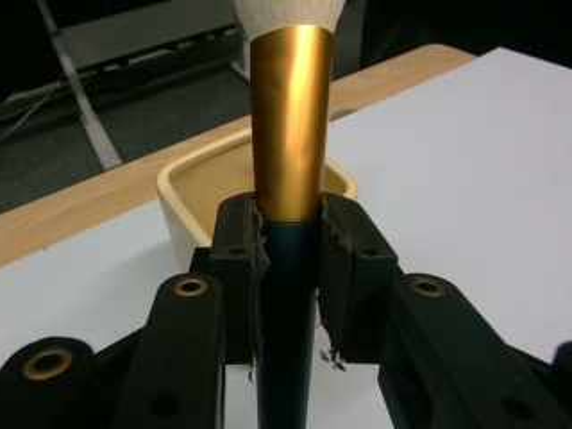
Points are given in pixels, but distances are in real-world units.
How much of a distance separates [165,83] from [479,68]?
1.632 meters

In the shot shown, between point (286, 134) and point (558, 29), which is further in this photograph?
point (558, 29)

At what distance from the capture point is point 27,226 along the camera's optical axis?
0.352 meters

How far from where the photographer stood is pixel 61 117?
1653 mm

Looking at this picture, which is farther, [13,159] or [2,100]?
[2,100]

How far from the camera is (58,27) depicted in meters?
1.305

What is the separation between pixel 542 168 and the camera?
36.9 cm

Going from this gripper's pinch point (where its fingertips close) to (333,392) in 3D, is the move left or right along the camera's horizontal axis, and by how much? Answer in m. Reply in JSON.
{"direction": "right", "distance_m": 0.028}

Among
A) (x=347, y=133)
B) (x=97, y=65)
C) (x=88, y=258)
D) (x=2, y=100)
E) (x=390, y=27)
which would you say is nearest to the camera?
(x=88, y=258)

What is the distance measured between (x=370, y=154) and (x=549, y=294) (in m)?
0.184

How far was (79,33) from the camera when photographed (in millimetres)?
1365

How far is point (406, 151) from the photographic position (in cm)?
39.1

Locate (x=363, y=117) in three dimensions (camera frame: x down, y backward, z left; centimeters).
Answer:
(-10.7, -43.5, -8.4)

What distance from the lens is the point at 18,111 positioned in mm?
1697

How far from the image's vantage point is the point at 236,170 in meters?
0.232

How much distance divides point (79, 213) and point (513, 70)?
1.731ft

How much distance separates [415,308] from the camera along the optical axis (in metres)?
0.068

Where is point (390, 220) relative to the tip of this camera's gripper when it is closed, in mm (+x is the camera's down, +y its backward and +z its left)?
(-2, -211, -85)

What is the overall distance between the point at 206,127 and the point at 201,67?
1.811ft

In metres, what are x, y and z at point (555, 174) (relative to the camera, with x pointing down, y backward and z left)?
(-0.036, -0.364, -0.236)

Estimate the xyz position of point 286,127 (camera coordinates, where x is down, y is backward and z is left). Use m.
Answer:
(-0.019, -0.086, 0.000)

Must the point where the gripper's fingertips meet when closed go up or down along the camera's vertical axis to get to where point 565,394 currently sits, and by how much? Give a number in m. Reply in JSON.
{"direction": "down", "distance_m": 0.019}

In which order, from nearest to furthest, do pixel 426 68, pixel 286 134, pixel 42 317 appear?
pixel 286 134
pixel 42 317
pixel 426 68

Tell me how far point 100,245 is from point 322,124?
0.276 metres

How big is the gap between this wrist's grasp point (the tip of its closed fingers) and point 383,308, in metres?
0.043

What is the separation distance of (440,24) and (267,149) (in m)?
1.419
